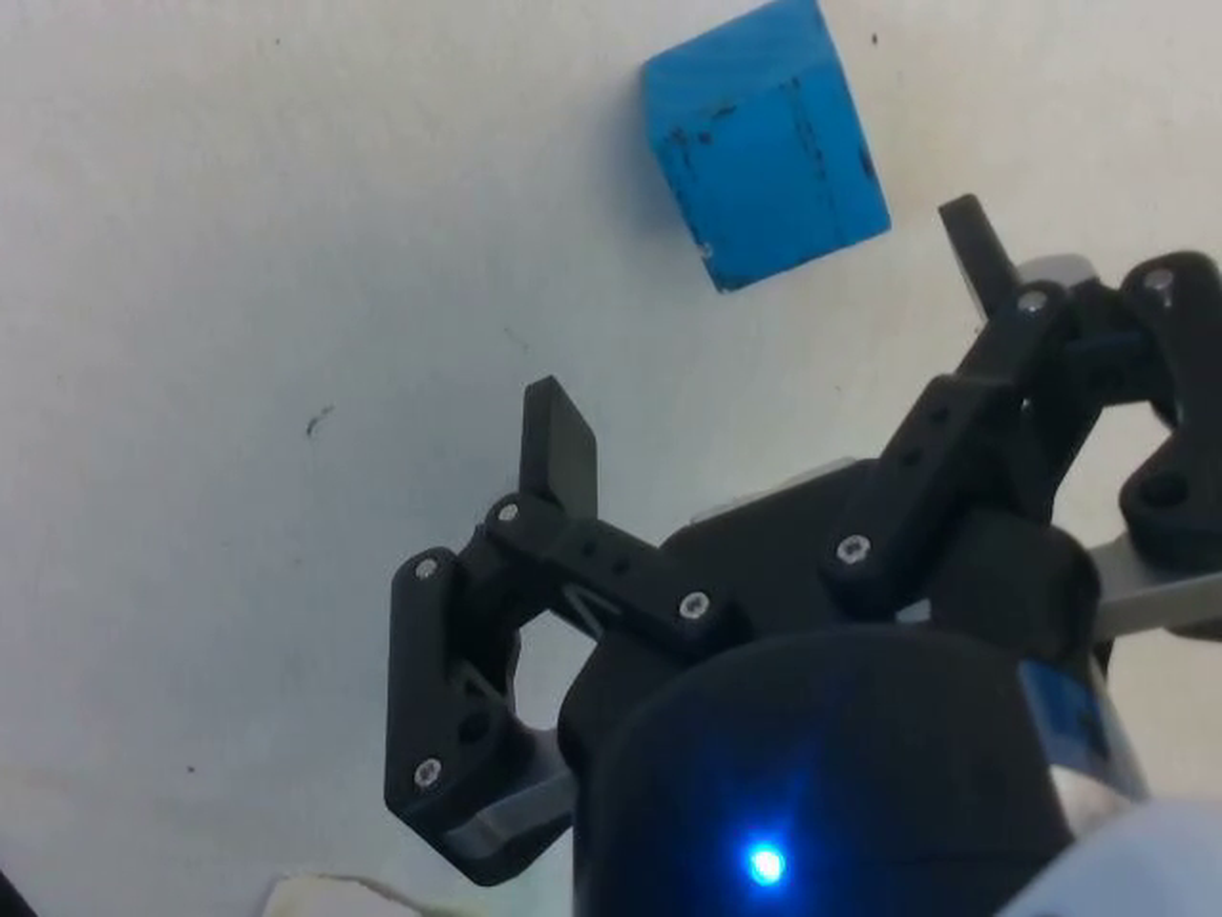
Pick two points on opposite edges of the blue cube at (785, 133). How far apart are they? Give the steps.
Physical size ≈ 4.9 cm
Endpoints: (665, 180), (853, 107)
Size in the image = √((853 − 665)² + (180 − 107)²) = 202 px
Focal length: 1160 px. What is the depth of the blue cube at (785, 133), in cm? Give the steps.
Distance from the camera = focal length × physical size ÷ size in the image = 1160 × 4.9 ÷ 202 = 28.1 cm
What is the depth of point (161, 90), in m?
0.33
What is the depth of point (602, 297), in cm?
37.4
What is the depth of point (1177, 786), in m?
0.54
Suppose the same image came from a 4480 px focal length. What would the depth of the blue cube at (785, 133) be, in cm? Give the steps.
Distance from the camera = focal length × physical size ÷ size in the image = 4480 × 4.9 ÷ 202 = 108.7 cm
